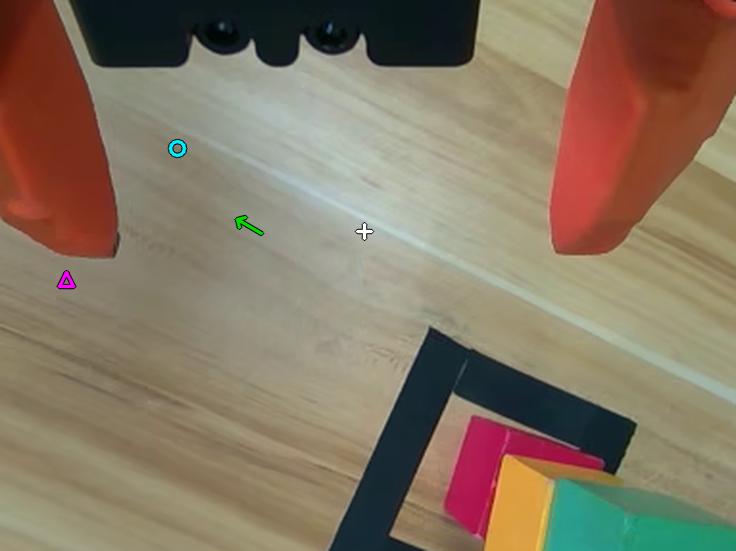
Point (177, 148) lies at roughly 29.2cm from the camera.
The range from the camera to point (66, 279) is 28.1cm.
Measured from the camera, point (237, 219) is 29.5cm away.
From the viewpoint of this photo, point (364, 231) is 30.5cm away.
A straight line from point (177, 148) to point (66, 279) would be 6.5cm long.
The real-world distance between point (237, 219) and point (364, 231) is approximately 5.1cm.
